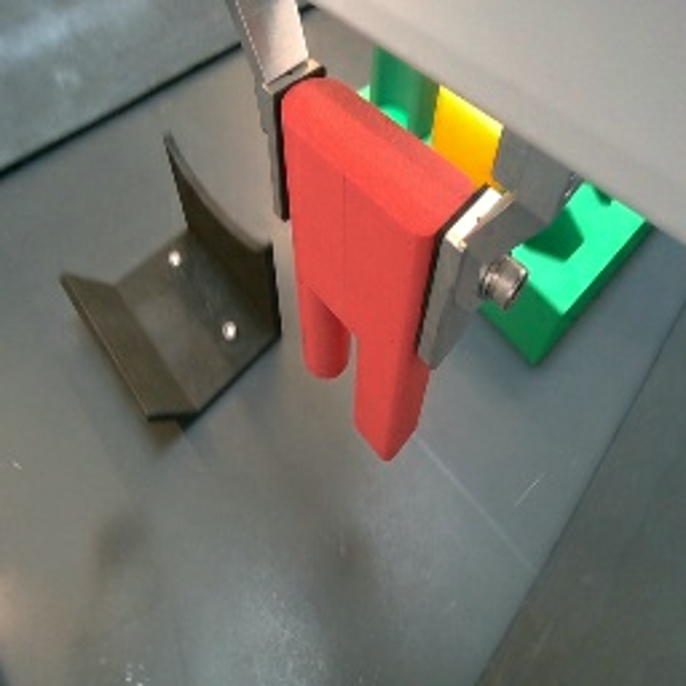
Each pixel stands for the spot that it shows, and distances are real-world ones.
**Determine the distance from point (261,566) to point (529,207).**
218 mm

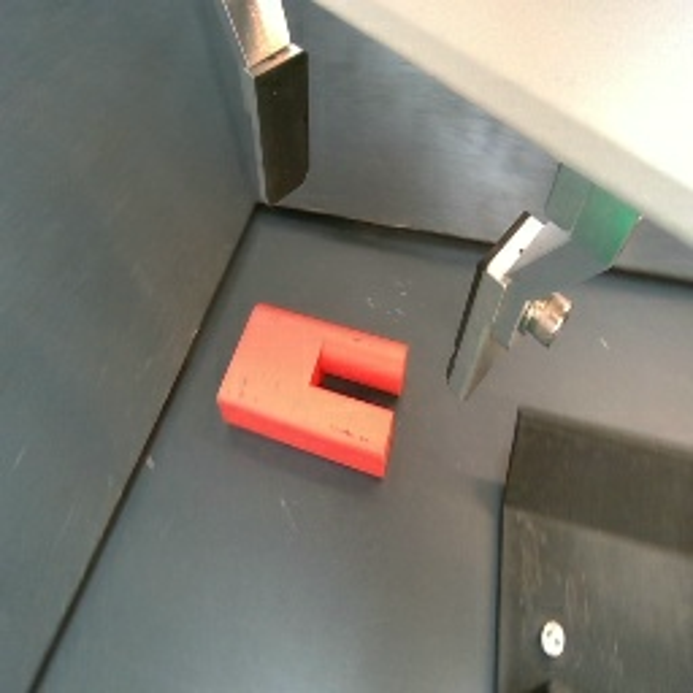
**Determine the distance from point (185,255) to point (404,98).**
180 mm

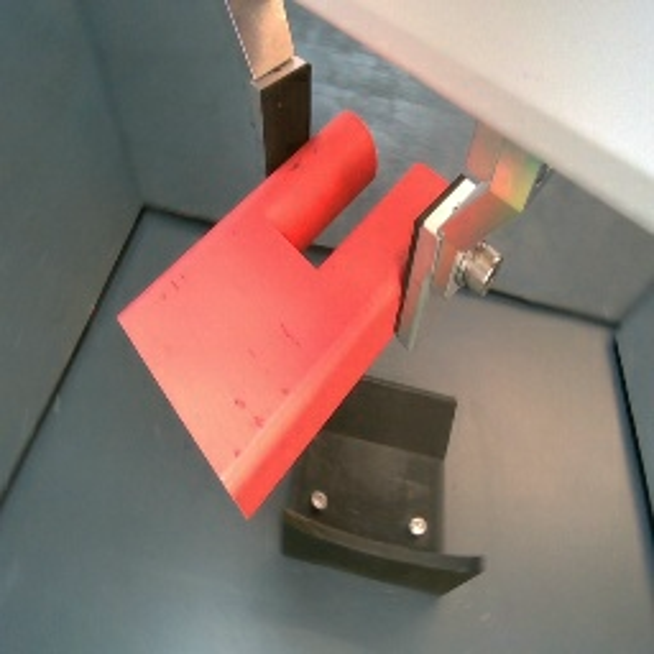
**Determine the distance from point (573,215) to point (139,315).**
415 mm

